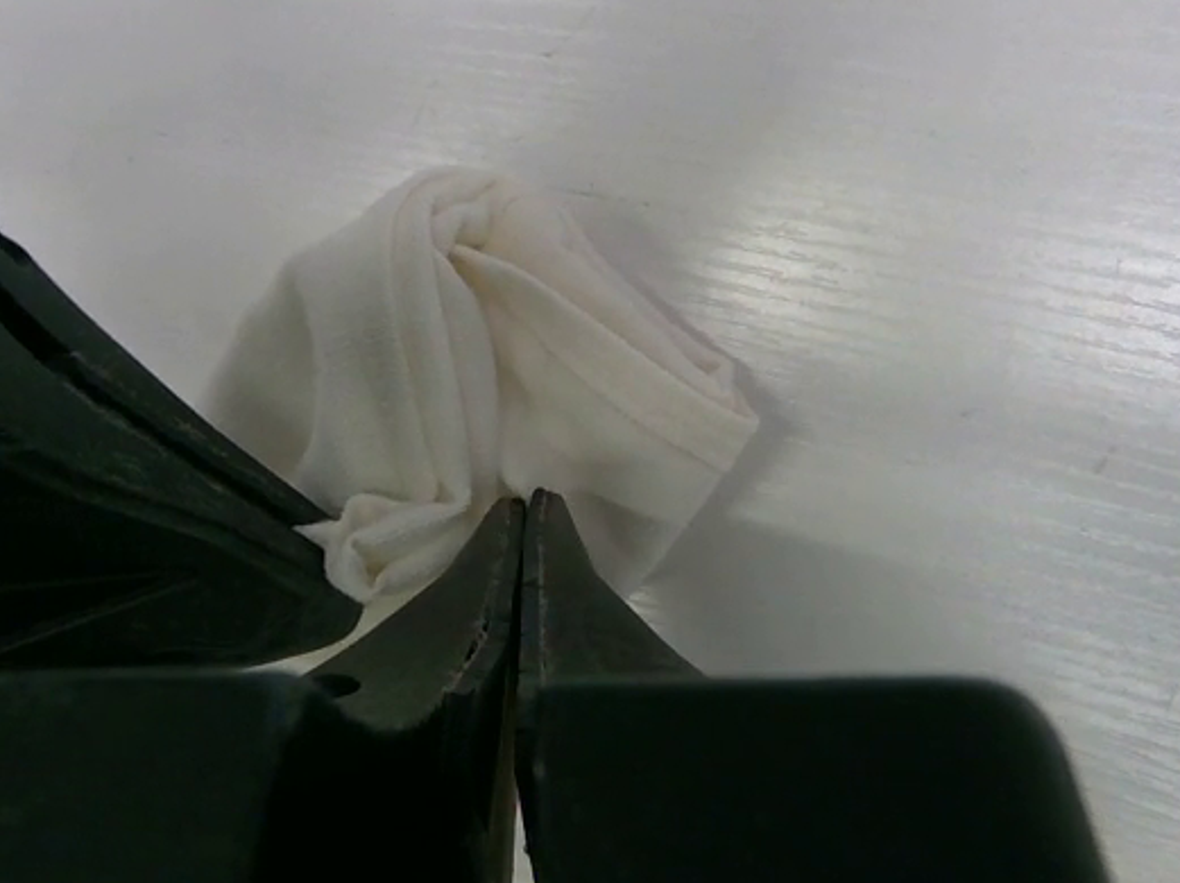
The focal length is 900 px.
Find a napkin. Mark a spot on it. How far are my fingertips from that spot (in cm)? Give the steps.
Where the fingertips would meet: at (530, 518), depth ≈ 14.9 cm
Napkin: at (490, 349), depth ≈ 15.3 cm
Forward = object depth − fingertip depth = 15.3 − 14.9 = 0.4 cm
Right of the fingertips ≈ -0.7 cm
Down from the fingertips ≈ -2.8 cm
Distance = √(forward² + right² + down²) = √(0.4² + (-0.7)² + (-2.8)²) = 2.9 cm
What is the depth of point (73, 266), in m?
0.216
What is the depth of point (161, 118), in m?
0.204
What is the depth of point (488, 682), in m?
0.076
